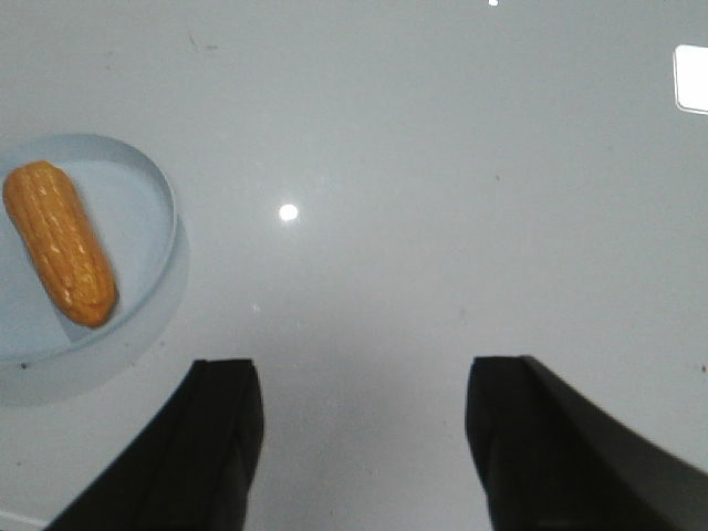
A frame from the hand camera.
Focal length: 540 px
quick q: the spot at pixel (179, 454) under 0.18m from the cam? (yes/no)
yes
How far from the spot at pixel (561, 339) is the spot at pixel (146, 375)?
roughly 0.270m
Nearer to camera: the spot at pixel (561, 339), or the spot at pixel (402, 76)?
the spot at pixel (561, 339)
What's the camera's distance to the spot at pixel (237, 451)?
roughly 0.090m
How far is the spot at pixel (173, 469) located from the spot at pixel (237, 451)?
roughly 0.013m
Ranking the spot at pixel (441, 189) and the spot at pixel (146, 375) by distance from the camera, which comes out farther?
the spot at pixel (441, 189)
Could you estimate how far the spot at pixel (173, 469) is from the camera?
roughly 0.079m
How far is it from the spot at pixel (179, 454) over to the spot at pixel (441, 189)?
roughly 0.355m
